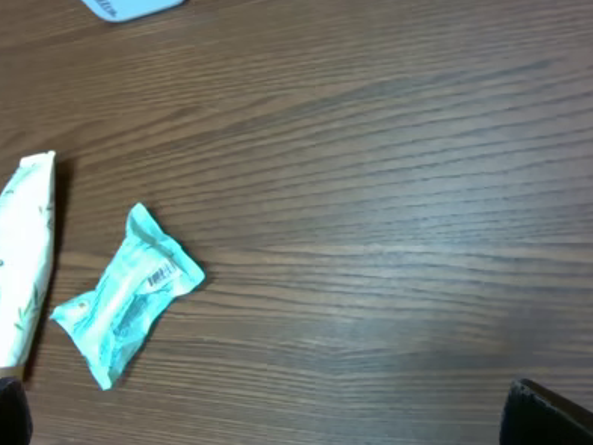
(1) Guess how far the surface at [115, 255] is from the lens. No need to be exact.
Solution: 414 millimetres
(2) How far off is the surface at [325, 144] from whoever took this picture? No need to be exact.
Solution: 373 millimetres
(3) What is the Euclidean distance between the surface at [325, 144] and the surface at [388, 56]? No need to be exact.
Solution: 79 millimetres
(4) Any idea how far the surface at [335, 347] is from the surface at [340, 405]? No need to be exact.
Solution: 40 millimetres
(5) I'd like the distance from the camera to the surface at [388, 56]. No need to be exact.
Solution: 367 millimetres
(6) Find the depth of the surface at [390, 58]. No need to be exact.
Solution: 367 millimetres
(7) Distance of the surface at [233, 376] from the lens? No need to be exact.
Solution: 373 millimetres
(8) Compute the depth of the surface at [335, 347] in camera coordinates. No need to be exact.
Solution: 355 millimetres
